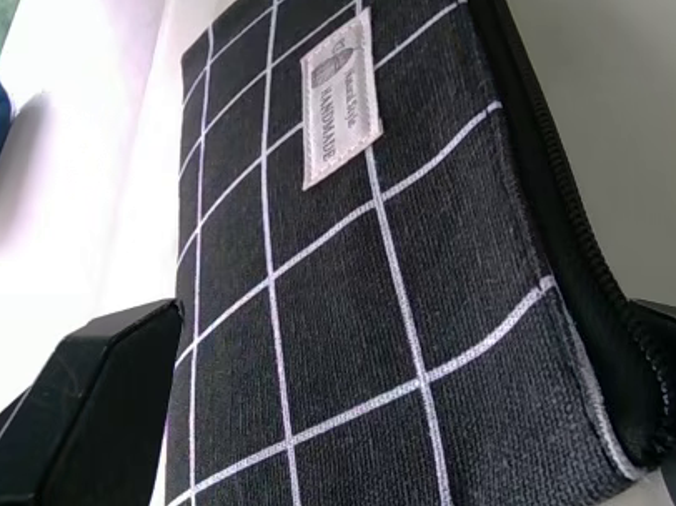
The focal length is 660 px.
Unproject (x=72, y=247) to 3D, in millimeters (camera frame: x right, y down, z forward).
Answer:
(-133, -3, 330)

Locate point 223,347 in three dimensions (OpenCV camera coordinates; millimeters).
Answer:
(-26, 22, 152)

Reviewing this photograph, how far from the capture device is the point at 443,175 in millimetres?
124

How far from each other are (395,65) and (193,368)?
0.278 ft

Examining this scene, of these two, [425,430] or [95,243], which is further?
[95,243]

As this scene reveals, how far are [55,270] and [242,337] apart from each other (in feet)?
0.73

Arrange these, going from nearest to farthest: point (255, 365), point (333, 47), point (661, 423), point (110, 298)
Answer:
1. point (661, 423)
2. point (255, 365)
3. point (333, 47)
4. point (110, 298)

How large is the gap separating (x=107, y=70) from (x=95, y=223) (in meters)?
0.13

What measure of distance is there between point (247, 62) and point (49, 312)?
0.18m

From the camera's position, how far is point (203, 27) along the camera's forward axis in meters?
0.31

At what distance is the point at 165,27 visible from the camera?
35.3 cm

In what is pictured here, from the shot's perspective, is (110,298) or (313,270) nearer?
(313,270)

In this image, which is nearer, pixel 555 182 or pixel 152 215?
pixel 555 182

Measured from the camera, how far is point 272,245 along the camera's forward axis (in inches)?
6.13

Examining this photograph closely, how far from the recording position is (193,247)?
0.18 meters

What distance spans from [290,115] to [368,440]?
94 mm

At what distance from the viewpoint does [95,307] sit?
28.2cm

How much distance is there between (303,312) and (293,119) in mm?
58

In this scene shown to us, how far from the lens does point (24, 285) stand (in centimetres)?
36.0

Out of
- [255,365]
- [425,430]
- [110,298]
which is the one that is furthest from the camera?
[110,298]

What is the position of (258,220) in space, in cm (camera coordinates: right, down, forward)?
(-2.0, -0.8, 16.4)

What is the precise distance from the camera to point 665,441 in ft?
0.27

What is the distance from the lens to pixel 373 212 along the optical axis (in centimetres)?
13.5
